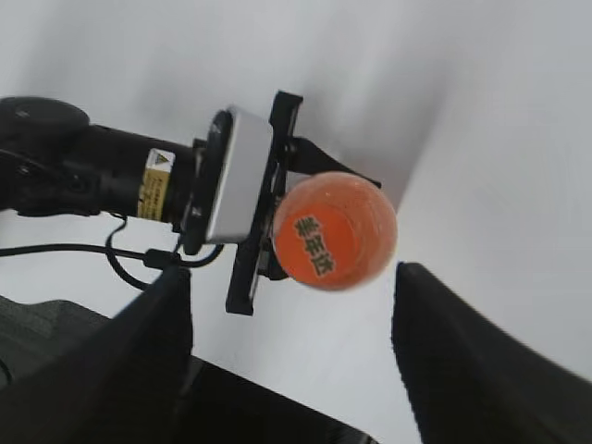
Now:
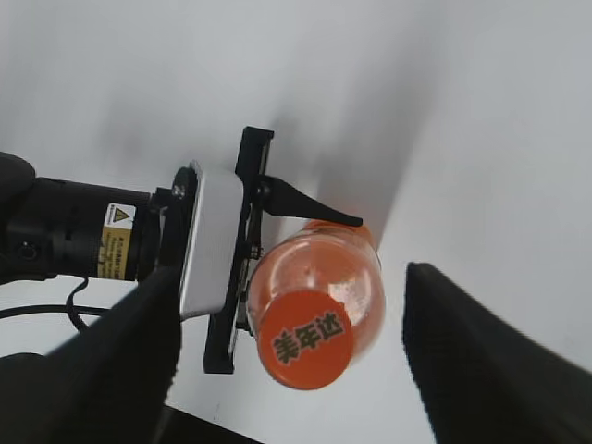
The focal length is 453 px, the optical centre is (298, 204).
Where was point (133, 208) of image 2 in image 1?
[172, 155]
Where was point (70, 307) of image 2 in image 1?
[108, 249]
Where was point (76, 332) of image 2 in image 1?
[109, 282]
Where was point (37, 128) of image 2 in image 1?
[85, 91]
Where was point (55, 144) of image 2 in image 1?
[100, 107]
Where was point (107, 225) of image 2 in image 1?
[149, 166]
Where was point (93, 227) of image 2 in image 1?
[136, 169]
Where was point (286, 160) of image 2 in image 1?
[311, 130]
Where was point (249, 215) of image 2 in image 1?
[275, 172]
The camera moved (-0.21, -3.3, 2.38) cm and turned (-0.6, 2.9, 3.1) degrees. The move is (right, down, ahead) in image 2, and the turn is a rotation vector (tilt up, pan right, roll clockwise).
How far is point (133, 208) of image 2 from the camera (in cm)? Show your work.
Match in image 1: (172, 155)
Lens distortion: small
Without the rotation = (172, 155) rotated by (0.6, -2.9, -3.1) degrees = (144, 157)
Shift in y = 157 − 208 = -51 px
Pixels from centre = 157 − 204 = -47 px
Depth = (focal length × move down − pixels from centre × move ahead) / shift = (453 × (-3.3) − (-47) × 2.38) / (-51) = (-1494.9 − (-111.86)) / (-51) = -1383.04 / (-51) = 27.1 cm
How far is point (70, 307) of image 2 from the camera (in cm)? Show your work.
Match in image 1: (108, 249)
Lens distortion: small
Without the rotation = (108, 249) rotated by (0.6, -2.9, -3.1) degrees = (83, 256)
Shift in y = 256 − 307 = -51 px
Pixels from centre = 256 − 204 = 52 px
Depth = (focal length × move down − pixels from centre × move ahead) / shift = (453 × (-3.3) − 52 × 2.38) / (-51) = (-1494.9 − 123.76) / (-51) = -1618.66 / (-51) = 31.7 cm
